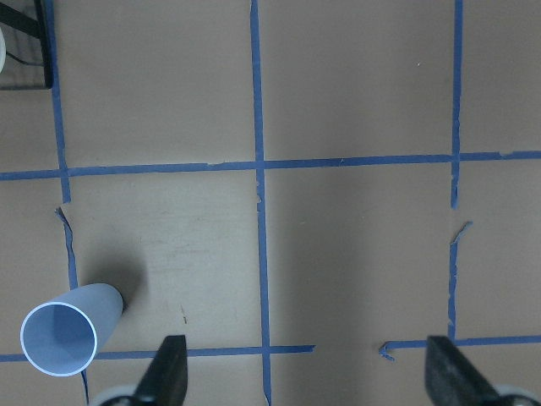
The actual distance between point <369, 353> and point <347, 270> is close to 11.6 cm.
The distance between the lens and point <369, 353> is 51.4 cm.
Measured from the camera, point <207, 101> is 47.1 cm away.
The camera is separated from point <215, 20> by 45.8 cm.
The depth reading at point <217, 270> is 50.0 cm.
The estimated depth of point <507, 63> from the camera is 46.7 cm.
